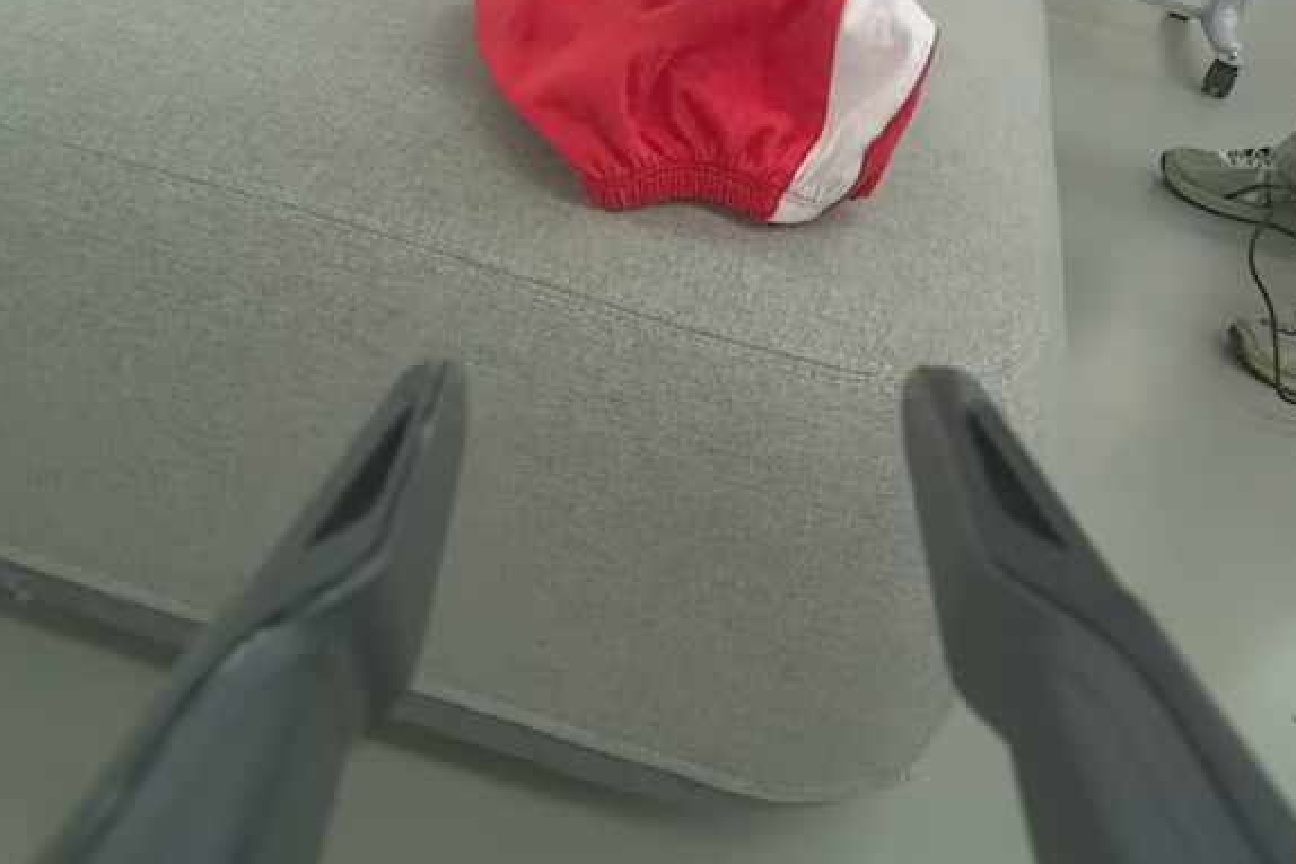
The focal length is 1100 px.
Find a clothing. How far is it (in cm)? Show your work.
Position in the image: (678, 43)
Edge pixels: (476, 7), (921, 91)
Size in the image = √((921 - 476)² + (91 - 7)²) = 453 px
Real size ≈ 17.7 cm
Depth = focal length · real size / size in the image = 1100 · 17.7 / 453 = 43.0 cm
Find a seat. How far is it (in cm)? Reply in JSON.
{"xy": [251, 109], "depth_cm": 42.4}
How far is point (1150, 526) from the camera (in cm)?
87.0
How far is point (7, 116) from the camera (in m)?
0.413
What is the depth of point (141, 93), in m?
0.421
